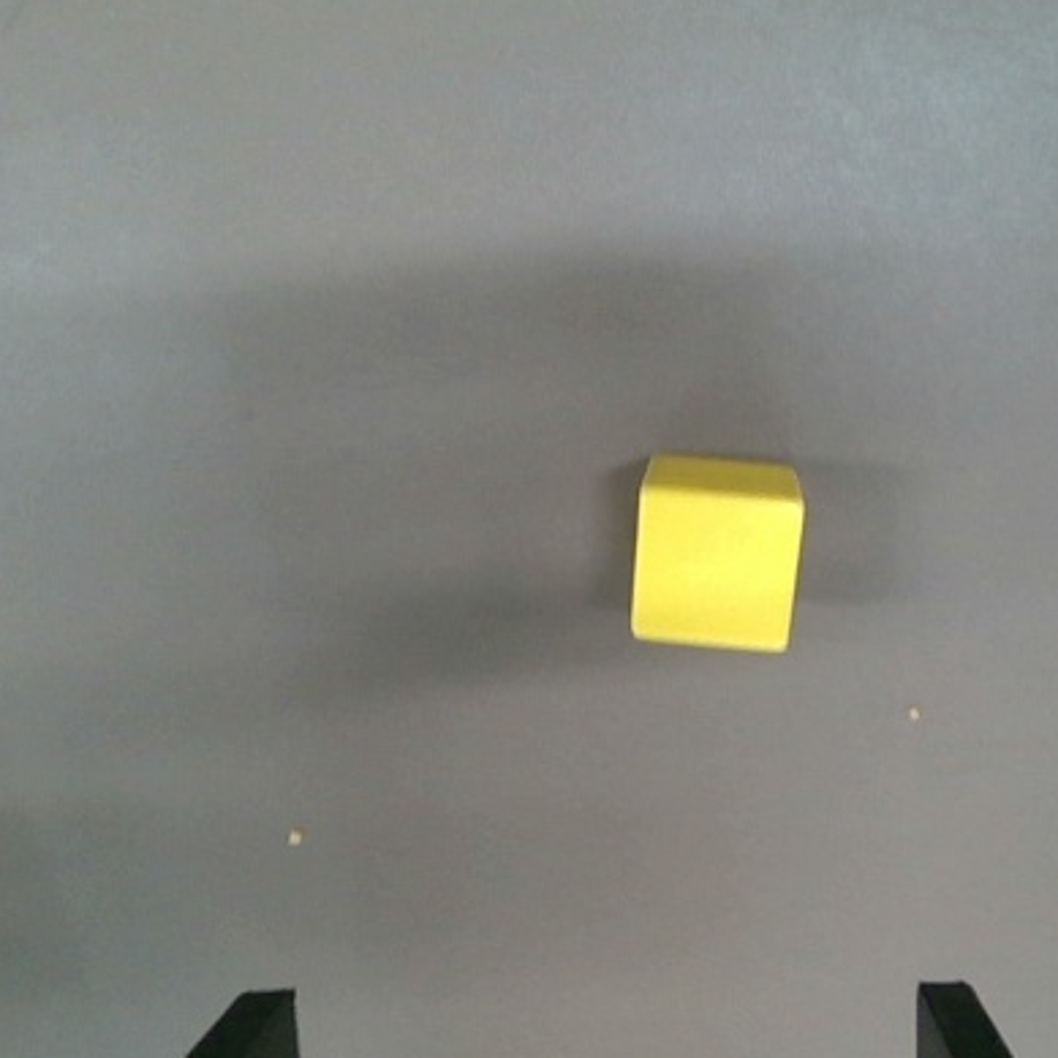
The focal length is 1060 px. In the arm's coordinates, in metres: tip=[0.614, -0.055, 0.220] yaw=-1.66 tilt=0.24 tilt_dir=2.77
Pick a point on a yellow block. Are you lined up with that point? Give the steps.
Yellow block: pixel (722, 520)
Where the gripper would land: (676, 617)
Offset right in the image ≈ 0.014 m
Offset up in the image ≈ 0.031 m
Image right, in the arm's axes = (cos(yaw), sin(yaw)) = (cos(-1.66), sin(-1.66)) = (-0.089, -0.996)
Image up, in the arm's axes = (-sin(yaw), cos(yaw)) = (0.996, -0.089)
Move = offset right × image right + offset up × image up = 0.014 × (-0.089, -0.996) + 0.031 × (0.996, -0.089) = (0.030, -0.017) m
Target = tip + move = (0.614, -0.055) + (0.030, -0.017) = (0.644, -0.072) m
Distance to move = √(0.030² + (-0.017)²) = 0.034 m
Lined up (within 0.02 m)? 0.034 ≥ 0.02, so no
